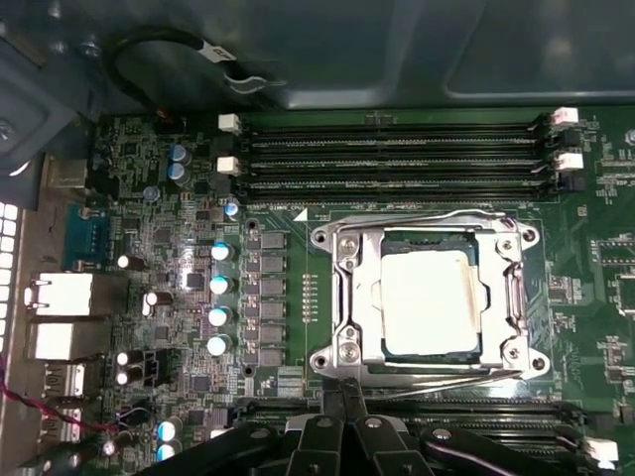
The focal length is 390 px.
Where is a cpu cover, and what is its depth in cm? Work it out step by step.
Pixel: (343, 297)
Edge pixels: (331, 309), (524, 298)
Span in pixels = √((524 - 331)² + (309 - 298)²) = 193 px
Actual span ≈ 8.3 cm
Depth = focal length · actual span / span in pixels = 390 · 8.3 / 193 = 16.8 cm
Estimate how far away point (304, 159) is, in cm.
18.4
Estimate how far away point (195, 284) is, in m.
0.18
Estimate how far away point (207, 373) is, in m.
0.17
